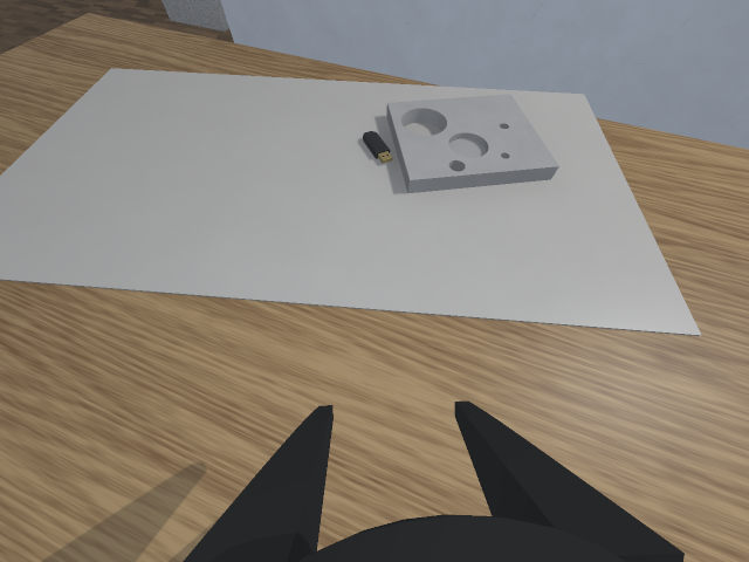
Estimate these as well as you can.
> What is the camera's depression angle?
approx. 60°
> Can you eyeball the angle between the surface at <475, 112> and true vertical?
approx. 90°
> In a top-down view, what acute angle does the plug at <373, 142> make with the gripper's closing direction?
approx. 67°
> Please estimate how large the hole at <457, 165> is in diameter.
approx. 17 mm
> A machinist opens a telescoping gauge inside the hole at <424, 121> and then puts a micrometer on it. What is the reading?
approx. 53 mm
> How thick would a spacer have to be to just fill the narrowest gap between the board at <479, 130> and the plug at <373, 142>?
approx. 8 mm
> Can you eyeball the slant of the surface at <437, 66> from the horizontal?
approx. 90°
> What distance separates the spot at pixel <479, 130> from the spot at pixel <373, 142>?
approx. 118 mm
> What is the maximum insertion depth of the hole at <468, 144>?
approx. 7 mm
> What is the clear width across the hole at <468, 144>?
approx. 42 mm
